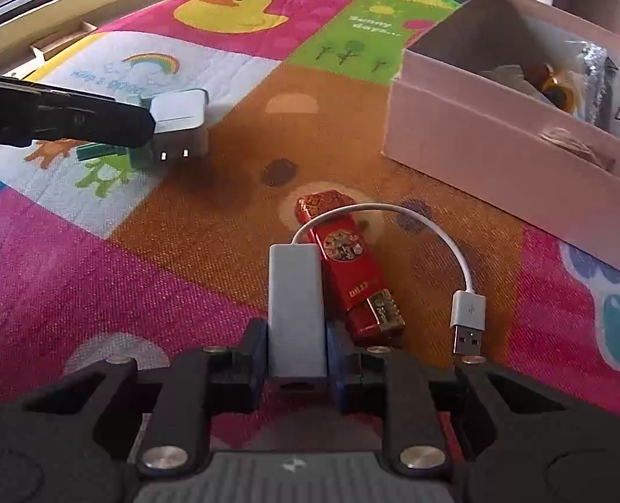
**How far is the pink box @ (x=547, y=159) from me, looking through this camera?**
185 mm

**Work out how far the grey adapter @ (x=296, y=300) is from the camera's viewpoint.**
140 mm

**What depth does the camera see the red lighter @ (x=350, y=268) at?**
180 mm

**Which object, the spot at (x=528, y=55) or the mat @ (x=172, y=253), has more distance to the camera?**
the spot at (x=528, y=55)

